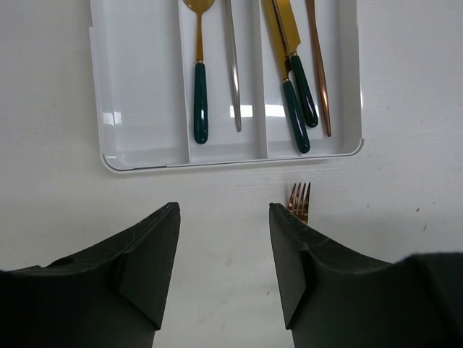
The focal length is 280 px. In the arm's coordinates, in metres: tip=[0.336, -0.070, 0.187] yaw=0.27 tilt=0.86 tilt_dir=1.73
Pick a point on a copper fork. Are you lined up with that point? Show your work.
Copper fork: at (299, 199)
Going straight down, the gripper lands at: (208, 187)
Offset right in the picture ≈ 0.107 m
Offset up in the picture ≈ -0.017 m
Picture right, in the arm's axes = (cos(yaw), sin(yaw)) = (cos(0.27), sin(0.27)) = (0.964, 0.267)
Picture up, in the arm's axes = (-sin(yaw), cos(yaw)) = (-0.267, 0.964)
Move = offset right * picture right + offset up * picture up = 0.107 * (0.964, 0.267) + (-0.017) * (-0.267, 0.964) = (0.108, 0.012) m
Goal = tip + move = (0.336, -0.070) + (0.108, 0.012) = (0.444, -0.058) m
Length of the move = sqrt(0.108^2 + 0.012^2) = 0.109 m
Lined up (within 0.02 m)? 0.109 >= 0.02, so no
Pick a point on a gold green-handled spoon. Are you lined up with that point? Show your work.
Gold green-handled spoon: at (200, 87)
Going straight down, the gripper lands at: (208, 187)
Offset right in the picture ≈ -0.009 m
Offset up in the picture ≈ 0.107 m
Picture right, in the arm's axes = (cos(yaw), sin(yaw)) = (cos(0.27), sin(0.27)) = (0.964, 0.267)
Picture up, in the arm's axes = (-sin(yaw), cos(yaw)) = (-0.267, 0.964)
Move = offset right * picture right + offset up * picture up = -0.009 * (0.964, 0.267) + 0.107 * (-0.267, 0.964) = (-0.037, 0.101) m
Goal = tip + move = (0.336, -0.070) + (-0.037, 0.101) = (0.299, 0.031) m
Length of the move = sqrt((-0.037)^2 + 0.101^2) = 0.108 m
Lined up (within 0.02 m)? 0.108 >= 0.02, so no
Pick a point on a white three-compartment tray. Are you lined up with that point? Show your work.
White three-compartment tray: at (145, 87)
Going straight down, the gripper lands at: (208, 187)
Offset right in the picture ≈ -0.068 m
Offset up in the picture ≈ 0.108 m
Picture right, in the arm's axes = (cos(yaw), sin(yaw)) = (cos(0.27), sin(0.27)) = (0.964, 0.267)
Picture up, in the arm's axes = (-sin(yaw), cos(yaw)) = (-0.267, 0.964)
Move = offset right * picture right + offset up * picture up = -0.068 * (0.964, 0.267) + 0.108 * (-0.267, 0.964) = (-0.094, 0.086) m
Goal = tip + move = (0.336, -0.070) + (-0.094, 0.086) = (0.242, 0.016) m
Length of the move = sqrt((-0.094)^2 + 0.086^2) = 0.127 m
Lined up (within 0.02 m)? 0.127 >= 0.02, so no
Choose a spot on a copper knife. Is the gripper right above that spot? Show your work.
Copper knife: at (320, 72)
Going straight down, the gripper lands at: (208, 187)
Offset right in the picture ≈ 0.126 m
Offset up in the picture ≈ 0.129 m
Picture right, in the arm's axes = (cos(yaw), sin(yaw)) = (cos(0.27), sin(0.27)) = (0.964, 0.267)
Picture up, in the arm's axes = (-sin(yaw), cos(yaw)) = (-0.267, 0.964)
Move = offset right * picture right + offset up * picture up = 0.126 * (0.964, 0.267) + 0.129 * (-0.267, 0.964) = (0.087, 0.158) m
Goal = tip + move = (0.336, -0.070) + (0.087, 0.158) = (0.423, 0.088) m
Length of the move = sqrt(0.087^2 + 0.158^2) = 0.180 m
Lined up (within 0.02 m)? 0.180 >= 0.02, so no
